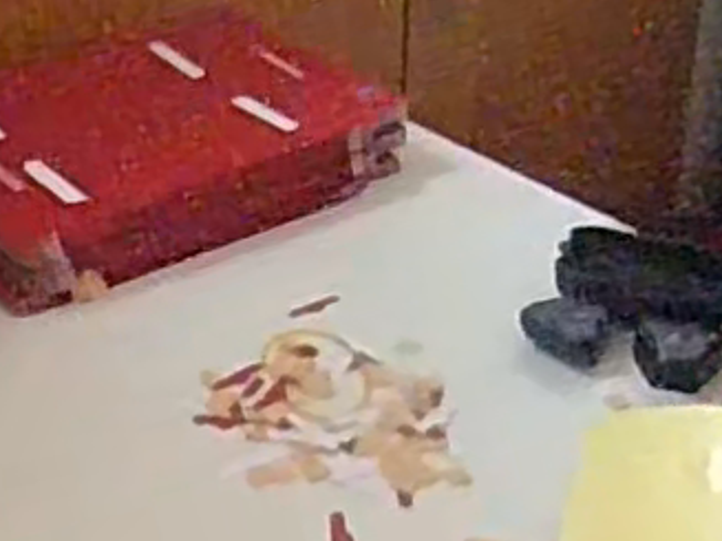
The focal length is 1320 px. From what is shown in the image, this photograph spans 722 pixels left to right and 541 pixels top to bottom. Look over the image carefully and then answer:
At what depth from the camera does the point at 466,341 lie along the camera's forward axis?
24.71 inches

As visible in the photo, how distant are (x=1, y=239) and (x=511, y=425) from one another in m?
0.271

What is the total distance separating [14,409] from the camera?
1.893 ft

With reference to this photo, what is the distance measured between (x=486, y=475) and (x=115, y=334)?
19.3 centimetres

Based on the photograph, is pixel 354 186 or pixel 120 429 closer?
pixel 120 429

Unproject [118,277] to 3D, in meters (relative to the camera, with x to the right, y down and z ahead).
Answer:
(-0.123, 0.003, 0.663)

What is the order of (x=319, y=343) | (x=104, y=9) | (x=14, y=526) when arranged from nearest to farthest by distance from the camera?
(x=14, y=526) < (x=319, y=343) < (x=104, y=9)

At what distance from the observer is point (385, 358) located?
620mm

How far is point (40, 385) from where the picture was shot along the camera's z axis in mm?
592

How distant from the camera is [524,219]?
0.733m

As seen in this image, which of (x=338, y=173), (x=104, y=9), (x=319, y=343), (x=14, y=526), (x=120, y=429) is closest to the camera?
(x=14, y=526)

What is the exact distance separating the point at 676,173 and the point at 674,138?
0.140 ft

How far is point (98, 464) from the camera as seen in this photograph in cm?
54.8

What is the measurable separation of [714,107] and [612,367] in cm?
95.5

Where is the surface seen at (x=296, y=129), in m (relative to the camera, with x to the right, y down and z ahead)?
(-0.036, -0.080, 0.742)

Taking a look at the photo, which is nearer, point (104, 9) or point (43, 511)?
point (43, 511)

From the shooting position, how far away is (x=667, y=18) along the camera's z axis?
4.924 ft

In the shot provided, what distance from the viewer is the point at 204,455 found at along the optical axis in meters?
0.558

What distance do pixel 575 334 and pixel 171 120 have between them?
26.6 centimetres

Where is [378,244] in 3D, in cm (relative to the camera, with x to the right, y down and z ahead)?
(0.9, -1.4, 70.9)

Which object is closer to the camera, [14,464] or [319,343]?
[14,464]

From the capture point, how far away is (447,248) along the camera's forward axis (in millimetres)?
703

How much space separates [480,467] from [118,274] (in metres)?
0.217
